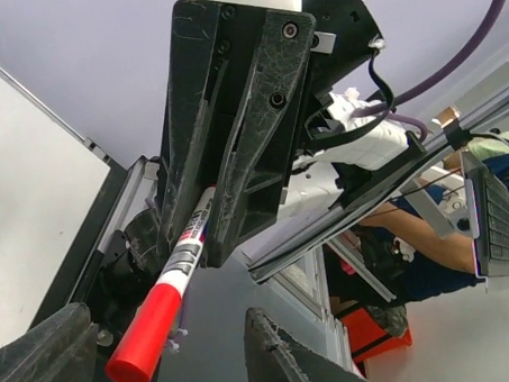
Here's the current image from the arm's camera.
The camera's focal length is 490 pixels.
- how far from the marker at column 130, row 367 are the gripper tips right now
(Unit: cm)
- 2.9 cm
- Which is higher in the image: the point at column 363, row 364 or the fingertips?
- the fingertips
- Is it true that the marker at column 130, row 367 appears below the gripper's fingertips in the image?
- yes
